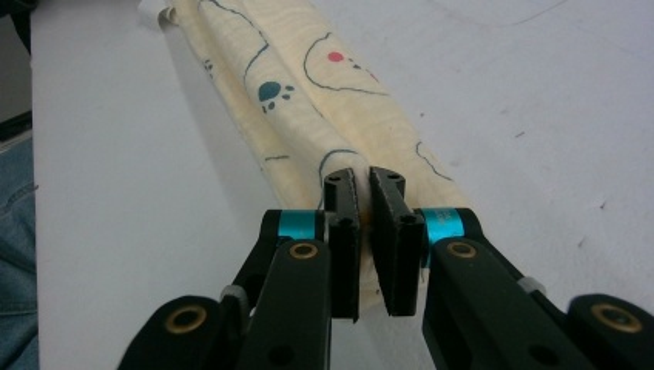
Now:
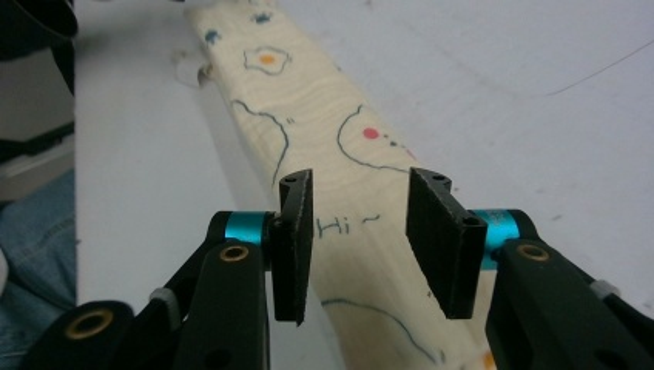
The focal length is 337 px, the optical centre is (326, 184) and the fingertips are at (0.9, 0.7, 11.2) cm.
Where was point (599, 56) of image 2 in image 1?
out of view
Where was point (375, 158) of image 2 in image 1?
[336, 79]
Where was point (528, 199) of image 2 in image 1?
[492, 119]
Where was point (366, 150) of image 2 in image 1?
[328, 72]
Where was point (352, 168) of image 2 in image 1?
[313, 92]
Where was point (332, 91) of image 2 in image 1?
[303, 18]
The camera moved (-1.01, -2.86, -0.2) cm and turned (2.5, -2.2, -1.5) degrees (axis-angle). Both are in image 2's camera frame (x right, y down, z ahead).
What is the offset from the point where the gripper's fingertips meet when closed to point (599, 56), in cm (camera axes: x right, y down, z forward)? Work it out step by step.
Same point in image 1: out of view, so can't triangulate
Estimated depth ≈ 19.7 cm
Right of the camera ≈ 16.1 cm
Down from the camera ≈ -7.6 cm
Offset = (right, down, depth) - fingertips = (16.1, -7.6, 19.7) - (0.9, 0.7, 11.2) = (15.2, -8.3, 8.5) cm
Would closing now pinch that exact spot? no
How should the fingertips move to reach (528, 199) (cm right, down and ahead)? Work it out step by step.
Same point in image 1: (492, 119)
Lens distortion: small
Corrected for the turn = (492, 119) rotated by (-2.5, 2.2, 1.5) degrees = (509, 138)
Disparity in y = 138 - 199 = -61 px
Pixels from centre = 138 - 184 = -46 px
Depth = (focal length * move down - pixels from centre * move ahead) / disparity = (337 * (-2.86) - (-46) * (-0.2)) / (-61) = (-963.82 - 9.2) / (-61) = -973.02 / (-61) = 16.0 cm
Right of the camera = (x - centre x) * depth / focal length = (528 - 326) * 16.0 / 337 = 9.6 cm
Down from the camera = (y - centre y) * depth / focal length = (199 - 184) * 16.0 / 337 = 0.7 cm
Offset = (right, down, depth) - fingertips = (9.6, 0.7, 16.0) - (0.9, 0.7, 11.2) = (8.7, 0.0, 4.8) cm
Would closing now pinch that exact spot? no
